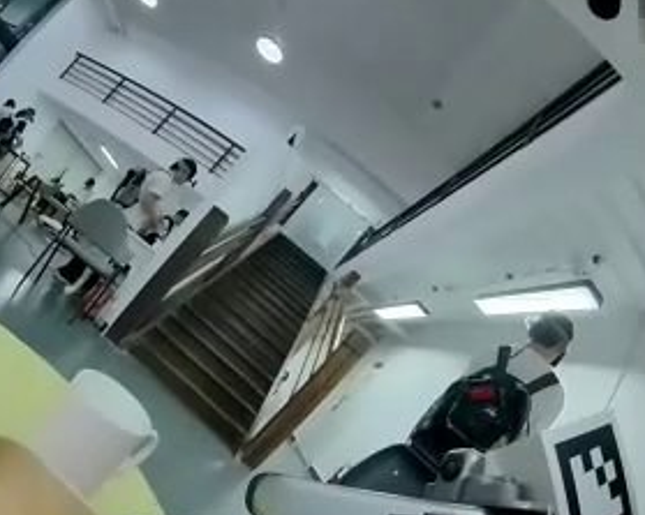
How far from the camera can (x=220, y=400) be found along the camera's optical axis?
2569 millimetres

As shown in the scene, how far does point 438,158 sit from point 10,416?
22.725 feet

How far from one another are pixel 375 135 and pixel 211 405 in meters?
5.782

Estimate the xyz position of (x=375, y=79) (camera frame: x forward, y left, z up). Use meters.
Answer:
(5.945, -0.974, 2.799)

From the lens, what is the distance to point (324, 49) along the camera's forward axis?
19.242 ft

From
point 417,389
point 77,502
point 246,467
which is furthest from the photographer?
point 417,389

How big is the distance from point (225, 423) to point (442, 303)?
2871mm

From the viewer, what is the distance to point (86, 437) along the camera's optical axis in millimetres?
184

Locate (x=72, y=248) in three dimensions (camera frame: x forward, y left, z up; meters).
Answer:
(1.836, 1.502, 0.139)

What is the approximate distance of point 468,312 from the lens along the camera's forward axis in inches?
159.78

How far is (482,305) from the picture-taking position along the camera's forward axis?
123.40 inches

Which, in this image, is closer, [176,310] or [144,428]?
[144,428]

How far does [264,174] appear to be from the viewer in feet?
10.907

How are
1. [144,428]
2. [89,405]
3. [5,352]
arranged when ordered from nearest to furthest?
[89,405] → [144,428] → [5,352]

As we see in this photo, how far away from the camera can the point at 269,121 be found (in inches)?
278.13

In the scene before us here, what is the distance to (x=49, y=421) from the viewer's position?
187 mm

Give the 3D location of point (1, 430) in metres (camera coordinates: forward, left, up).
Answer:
(0.177, 0.254, -0.135)

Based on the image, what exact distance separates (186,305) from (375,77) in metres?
4.807

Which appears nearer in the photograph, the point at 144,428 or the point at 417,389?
the point at 144,428

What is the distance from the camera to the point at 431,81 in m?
5.476

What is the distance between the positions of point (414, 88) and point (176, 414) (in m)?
5.695

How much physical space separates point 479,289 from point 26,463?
3.871m

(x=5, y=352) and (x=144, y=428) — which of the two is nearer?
(x=144, y=428)
